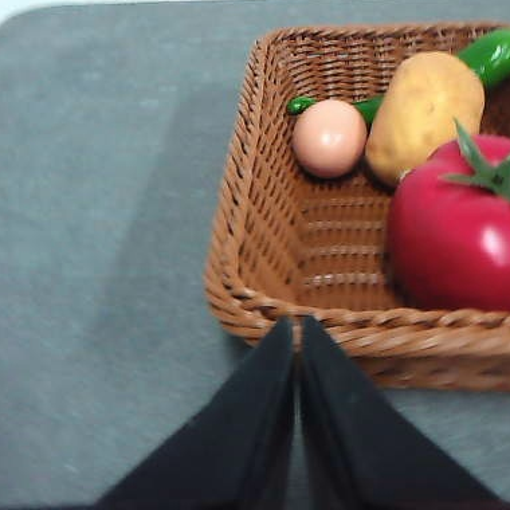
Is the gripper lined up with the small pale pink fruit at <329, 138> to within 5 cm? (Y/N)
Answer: Y
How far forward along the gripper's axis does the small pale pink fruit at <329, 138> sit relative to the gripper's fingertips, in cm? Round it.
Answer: 22 cm
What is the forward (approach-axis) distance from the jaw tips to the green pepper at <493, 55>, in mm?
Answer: 287 mm
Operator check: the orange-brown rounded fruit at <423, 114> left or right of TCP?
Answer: Right
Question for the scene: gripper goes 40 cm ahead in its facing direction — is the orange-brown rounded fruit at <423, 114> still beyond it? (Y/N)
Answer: N
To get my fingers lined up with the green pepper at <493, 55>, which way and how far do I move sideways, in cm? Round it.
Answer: Right: 12 cm
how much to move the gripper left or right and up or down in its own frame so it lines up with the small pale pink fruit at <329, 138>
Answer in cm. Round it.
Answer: Right: 2 cm, down: 2 cm
